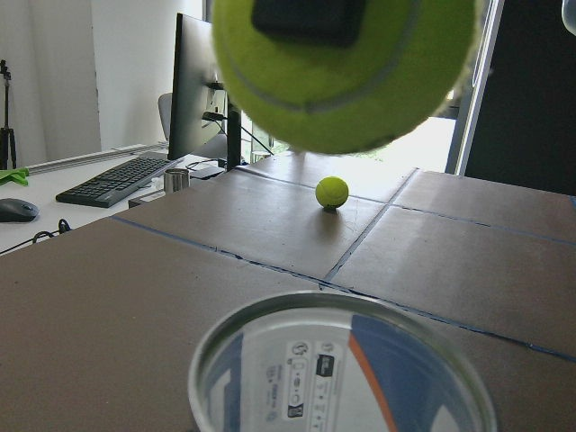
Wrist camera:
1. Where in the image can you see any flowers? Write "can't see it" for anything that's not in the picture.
can't see it
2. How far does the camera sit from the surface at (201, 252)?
62.9 cm
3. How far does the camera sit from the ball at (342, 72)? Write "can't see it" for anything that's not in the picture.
11.3 cm
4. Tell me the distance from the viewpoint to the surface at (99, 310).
47.5 cm
